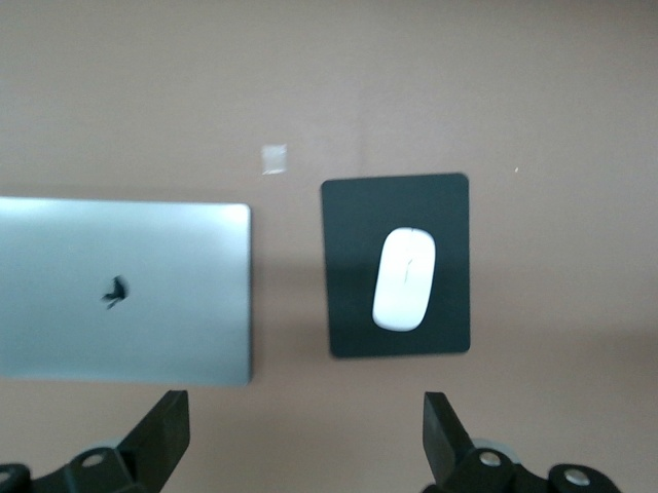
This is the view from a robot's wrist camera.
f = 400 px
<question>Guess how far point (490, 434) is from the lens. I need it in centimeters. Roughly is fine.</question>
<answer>The depth is 48 cm.</answer>
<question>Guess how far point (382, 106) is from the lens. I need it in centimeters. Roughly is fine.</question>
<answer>The depth is 43 cm.</answer>
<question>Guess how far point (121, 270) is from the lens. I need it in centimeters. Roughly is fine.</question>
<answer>The depth is 45 cm.</answer>
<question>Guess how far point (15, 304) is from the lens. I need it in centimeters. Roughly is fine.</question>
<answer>The depth is 46 cm.</answer>
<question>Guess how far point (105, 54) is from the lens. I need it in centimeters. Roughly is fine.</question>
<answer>The depth is 43 cm.</answer>
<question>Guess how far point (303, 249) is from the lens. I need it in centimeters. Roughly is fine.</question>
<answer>The depth is 45 cm.</answer>
